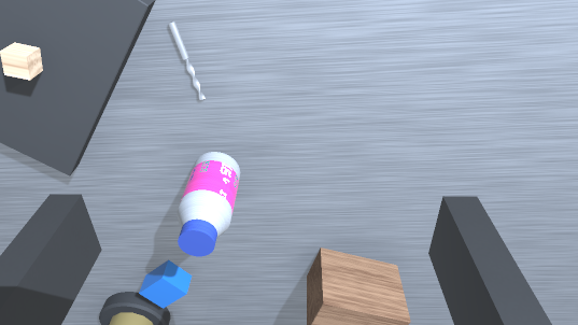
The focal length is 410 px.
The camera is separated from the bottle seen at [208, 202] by 34 centimetres.
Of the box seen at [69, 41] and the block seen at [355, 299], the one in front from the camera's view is the box.
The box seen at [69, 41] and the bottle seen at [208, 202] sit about 17 centimetres from each other.
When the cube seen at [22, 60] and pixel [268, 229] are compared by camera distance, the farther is pixel [268, 229].
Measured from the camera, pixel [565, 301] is 51 centimetres away.
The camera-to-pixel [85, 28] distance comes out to 31 centimetres.
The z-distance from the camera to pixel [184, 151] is 40 centimetres.
